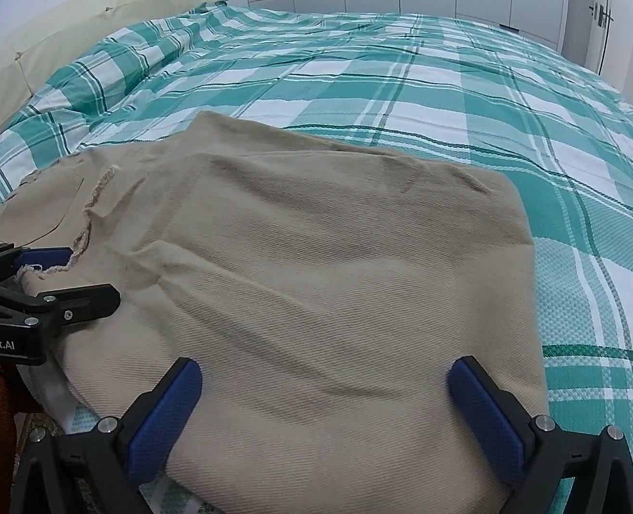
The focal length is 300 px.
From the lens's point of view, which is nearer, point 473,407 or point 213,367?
point 473,407

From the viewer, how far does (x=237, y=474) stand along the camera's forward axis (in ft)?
0.257

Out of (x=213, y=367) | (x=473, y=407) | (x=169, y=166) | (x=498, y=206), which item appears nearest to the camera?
(x=473, y=407)

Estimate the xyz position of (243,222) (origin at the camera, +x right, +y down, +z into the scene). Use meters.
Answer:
(-0.039, -0.018, 0.153)

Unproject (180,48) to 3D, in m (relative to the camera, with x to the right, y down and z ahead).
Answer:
(-0.443, -0.685, 0.709)

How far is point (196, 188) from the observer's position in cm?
17.4

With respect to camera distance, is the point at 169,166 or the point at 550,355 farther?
the point at 169,166

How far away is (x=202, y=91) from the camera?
41.8 cm

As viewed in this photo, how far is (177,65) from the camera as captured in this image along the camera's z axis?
0.642 meters

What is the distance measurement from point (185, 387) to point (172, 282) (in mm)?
59

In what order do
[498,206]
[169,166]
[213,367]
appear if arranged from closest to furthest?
[213,367] → [498,206] → [169,166]

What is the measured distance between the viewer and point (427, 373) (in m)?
0.101

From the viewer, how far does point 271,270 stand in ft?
0.446

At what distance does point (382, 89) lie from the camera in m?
0.314

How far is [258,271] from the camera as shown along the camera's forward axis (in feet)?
0.445

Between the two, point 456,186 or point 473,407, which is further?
point 456,186

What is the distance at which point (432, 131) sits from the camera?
0.782 ft

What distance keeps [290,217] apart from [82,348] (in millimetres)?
136

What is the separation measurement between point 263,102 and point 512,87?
369 mm

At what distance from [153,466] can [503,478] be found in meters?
0.100

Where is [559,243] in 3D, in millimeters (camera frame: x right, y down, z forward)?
(154, -12, 141)

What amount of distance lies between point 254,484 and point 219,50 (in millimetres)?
974

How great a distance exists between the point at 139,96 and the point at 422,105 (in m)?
0.637
